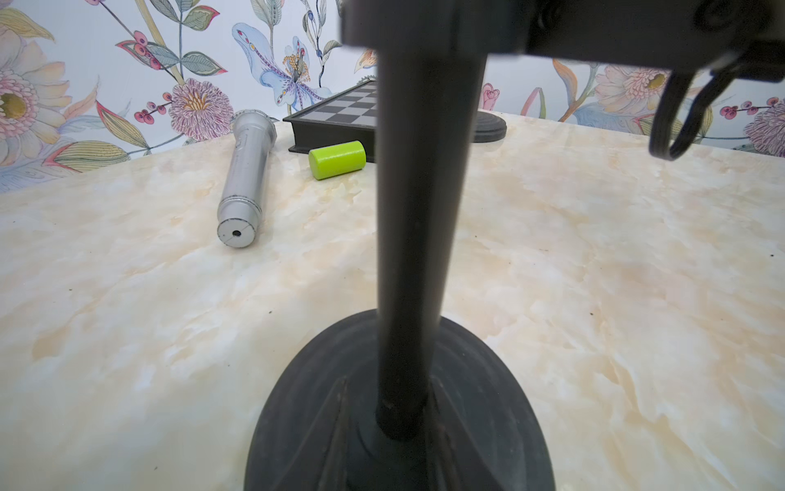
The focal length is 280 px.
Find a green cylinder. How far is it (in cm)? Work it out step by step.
Position in the image: (339, 159)
Endpoints: (310, 166), (364, 152)
Size in pixels = sqrt((364 - 310)**2 + (166 - 152)**2) = 56 px
True size ~ 6.3 cm
Distance = focal length * true size / size in pixels = 280 * 6.3 / 56 = 31.5 cm
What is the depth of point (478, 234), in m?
0.233
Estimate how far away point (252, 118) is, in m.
0.334
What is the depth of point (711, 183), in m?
0.313
